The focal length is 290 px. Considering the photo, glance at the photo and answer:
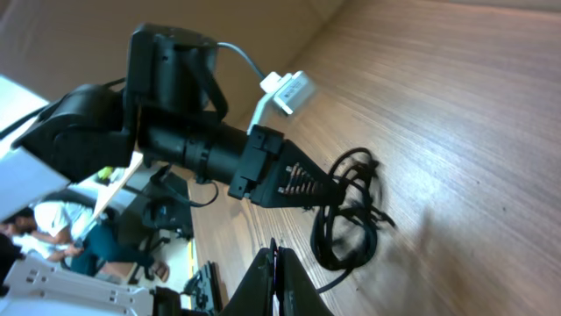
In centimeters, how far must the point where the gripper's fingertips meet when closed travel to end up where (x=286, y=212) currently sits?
48.7

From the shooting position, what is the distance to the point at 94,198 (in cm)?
225.4

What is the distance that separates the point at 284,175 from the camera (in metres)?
0.26

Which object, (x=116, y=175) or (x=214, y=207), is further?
(x=116, y=175)

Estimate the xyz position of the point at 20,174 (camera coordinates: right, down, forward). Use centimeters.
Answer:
(-21.4, 1.4, 23.5)

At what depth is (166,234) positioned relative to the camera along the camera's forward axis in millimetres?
2670

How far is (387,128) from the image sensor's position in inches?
19.85

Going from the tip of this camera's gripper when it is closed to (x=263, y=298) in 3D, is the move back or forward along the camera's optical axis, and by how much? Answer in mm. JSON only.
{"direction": "back", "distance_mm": 33}

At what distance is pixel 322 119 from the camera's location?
64.0 cm

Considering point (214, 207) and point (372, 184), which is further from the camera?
point (214, 207)

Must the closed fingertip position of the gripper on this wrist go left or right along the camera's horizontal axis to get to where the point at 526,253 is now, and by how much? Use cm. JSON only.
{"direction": "right", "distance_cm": 26.3}

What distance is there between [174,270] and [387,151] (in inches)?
88.94

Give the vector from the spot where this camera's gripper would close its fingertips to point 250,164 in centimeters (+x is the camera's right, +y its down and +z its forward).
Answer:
(-2.3, -2.9, 14.5)

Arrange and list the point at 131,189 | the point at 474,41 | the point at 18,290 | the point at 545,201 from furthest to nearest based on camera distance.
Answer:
the point at 131,189 → the point at 474,41 → the point at 18,290 → the point at 545,201

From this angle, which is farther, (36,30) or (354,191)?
(36,30)

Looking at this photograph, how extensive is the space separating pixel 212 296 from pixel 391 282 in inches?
14.22

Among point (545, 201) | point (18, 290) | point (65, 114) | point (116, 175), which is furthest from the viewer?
point (116, 175)

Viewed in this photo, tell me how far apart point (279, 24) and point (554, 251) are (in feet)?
2.51

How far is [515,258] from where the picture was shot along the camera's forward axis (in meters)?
0.30

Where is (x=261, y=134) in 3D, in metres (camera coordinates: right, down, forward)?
(-0.013, -0.019, 0.236)

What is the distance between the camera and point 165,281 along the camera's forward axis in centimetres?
230.5

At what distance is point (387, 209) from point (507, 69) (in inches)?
10.44

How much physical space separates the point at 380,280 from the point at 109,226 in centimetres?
260.1

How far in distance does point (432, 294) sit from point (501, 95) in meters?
0.29

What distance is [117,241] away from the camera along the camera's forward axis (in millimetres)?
2446

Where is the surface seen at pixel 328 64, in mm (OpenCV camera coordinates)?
(131, -240, 734)

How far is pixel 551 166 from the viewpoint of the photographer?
319 mm
